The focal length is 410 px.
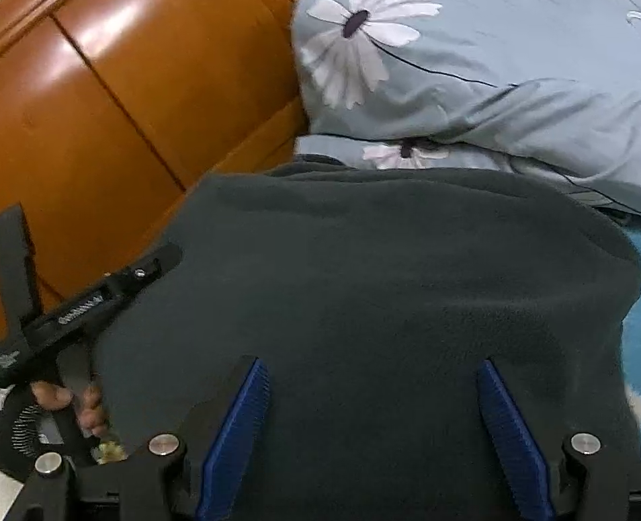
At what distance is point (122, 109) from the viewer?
1.773 feet

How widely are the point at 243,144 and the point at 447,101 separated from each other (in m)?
0.37

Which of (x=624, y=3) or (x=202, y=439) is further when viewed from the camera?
(x=624, y=3)

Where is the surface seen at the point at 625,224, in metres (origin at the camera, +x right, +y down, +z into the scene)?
(0.284, -0.034, 0.310)

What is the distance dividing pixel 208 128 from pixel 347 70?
0.827ft

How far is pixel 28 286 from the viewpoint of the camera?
0.23 metres

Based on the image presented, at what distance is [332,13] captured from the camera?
492mm

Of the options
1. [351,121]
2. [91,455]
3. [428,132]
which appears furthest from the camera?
[351,121]

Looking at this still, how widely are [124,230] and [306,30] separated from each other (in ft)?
1.32

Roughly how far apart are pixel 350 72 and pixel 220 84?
0.24m

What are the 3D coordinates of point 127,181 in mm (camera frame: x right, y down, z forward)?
(-296, -117, 573)

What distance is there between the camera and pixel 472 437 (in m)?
0.10

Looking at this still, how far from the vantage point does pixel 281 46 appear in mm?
648

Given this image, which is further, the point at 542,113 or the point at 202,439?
the point at 542,113

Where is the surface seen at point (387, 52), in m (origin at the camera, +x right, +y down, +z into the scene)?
(0.076, -0.253, 0.455)

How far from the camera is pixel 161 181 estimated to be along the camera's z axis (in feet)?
1.99

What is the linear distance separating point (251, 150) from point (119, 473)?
0.66 metres

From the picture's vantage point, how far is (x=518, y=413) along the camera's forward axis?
0.08 meters

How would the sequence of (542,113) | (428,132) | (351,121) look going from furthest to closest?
(351,121) > (428,132) > (542,113)

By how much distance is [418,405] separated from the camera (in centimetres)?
11.8

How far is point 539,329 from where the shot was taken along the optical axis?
11.7 cm

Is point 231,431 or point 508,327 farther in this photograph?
point 508,327

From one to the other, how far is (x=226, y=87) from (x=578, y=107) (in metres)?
0.52
